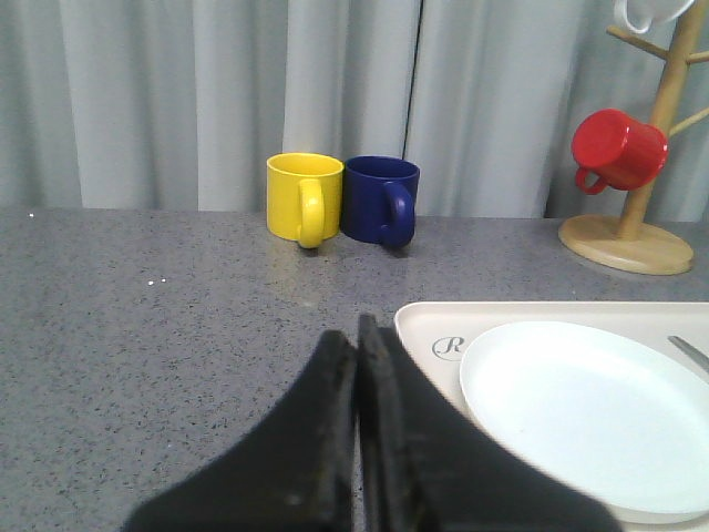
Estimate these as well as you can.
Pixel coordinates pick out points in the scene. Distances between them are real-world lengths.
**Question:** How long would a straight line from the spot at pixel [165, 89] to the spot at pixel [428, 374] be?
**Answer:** Around 45.7 centimeters.

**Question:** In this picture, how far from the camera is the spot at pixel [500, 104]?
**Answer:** Around 67.0 centimeters.

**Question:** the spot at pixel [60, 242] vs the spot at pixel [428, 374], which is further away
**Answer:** The spot at pixel [60, 242].

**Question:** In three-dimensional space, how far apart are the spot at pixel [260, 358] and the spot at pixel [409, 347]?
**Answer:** Around 11.9 centimeters.

